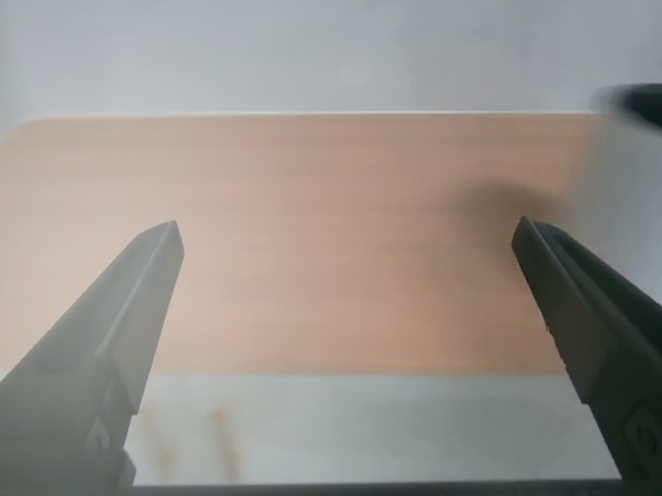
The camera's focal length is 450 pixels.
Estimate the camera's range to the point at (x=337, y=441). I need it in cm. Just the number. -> 49.0
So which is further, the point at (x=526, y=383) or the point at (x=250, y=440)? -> point at (x=250, y=440)
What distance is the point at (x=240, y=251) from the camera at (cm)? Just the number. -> 52.3
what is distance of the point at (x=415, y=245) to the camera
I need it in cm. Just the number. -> 53.3
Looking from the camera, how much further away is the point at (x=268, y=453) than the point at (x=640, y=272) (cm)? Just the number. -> 14.1
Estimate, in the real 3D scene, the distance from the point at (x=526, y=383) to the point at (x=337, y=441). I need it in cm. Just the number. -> 21.2
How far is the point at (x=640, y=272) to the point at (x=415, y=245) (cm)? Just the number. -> 22.7
